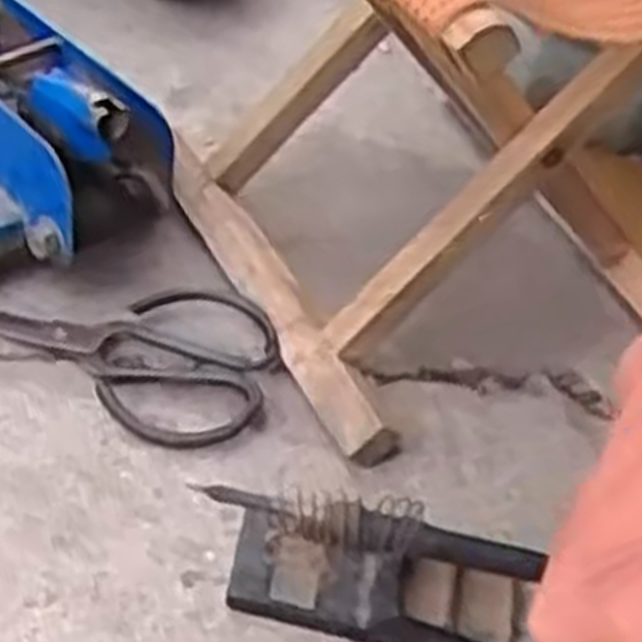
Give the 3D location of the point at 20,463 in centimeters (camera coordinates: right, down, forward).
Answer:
(-16.9, 8.0, 70.3)

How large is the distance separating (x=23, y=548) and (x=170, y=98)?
42.0cm

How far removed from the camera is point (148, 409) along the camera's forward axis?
0.740 m

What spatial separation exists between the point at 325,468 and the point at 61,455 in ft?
0.491

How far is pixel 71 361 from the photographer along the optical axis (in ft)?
2.471

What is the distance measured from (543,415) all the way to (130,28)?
47.9 cm

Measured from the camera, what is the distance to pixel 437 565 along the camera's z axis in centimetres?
66.4

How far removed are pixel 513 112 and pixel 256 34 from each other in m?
0.403

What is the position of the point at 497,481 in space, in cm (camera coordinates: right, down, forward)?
(10.0, 9.2, 74.7)

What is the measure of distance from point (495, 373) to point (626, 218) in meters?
0.241

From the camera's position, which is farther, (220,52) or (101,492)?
(220,52)

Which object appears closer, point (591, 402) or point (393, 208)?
point (591, 402)

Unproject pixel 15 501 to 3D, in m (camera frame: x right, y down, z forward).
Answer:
(-0.167, 0.099, 0.687)

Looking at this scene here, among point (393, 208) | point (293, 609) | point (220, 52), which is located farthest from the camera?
point (220, 52)

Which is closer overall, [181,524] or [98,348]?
[181,524]

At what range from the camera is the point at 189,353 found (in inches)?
30.45

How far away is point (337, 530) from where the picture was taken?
64.7cm

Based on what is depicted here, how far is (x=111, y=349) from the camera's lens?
76.7 centimetres

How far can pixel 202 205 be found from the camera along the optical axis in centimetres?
85.3

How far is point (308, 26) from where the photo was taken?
108.6cm

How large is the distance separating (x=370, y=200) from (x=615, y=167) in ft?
0.630

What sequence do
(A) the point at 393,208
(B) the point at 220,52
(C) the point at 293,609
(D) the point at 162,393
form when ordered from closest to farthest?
(C) the point at 293,609 < (D) the point at 162,393 < (A) the point at 393,208 < (B) the point at 220,52

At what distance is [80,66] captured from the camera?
2.523 ft
